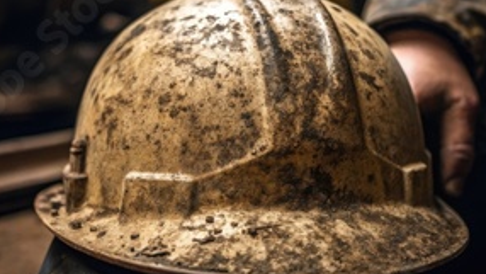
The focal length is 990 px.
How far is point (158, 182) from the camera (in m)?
0.637
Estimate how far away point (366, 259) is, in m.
0.616
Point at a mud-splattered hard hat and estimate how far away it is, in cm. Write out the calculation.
Pixel: (250, 147)
Edges: (77, 126), (427, 171)
Span in the image = sqrt((427 - 77)^2 + (171 - 126)^2) = 353 px
Physical span: about 23.2 cm
Distance = focal length * physical span / span in the image = 990 * 23.2 / 353 = 65.1 cm
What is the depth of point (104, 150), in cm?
67.3
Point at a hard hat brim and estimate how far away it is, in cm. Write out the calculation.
Pixel: (267, 240)
Edges: (39, 216), (464, 244)
Span in the image = sqrt((464 - 39)^2 + (244 - 216)^2) = 426 px
Physical span: about 26.7 cm
Distance = focal length * physical span / span in the image = 990 * 26.7 / 426 = 62.0 cm
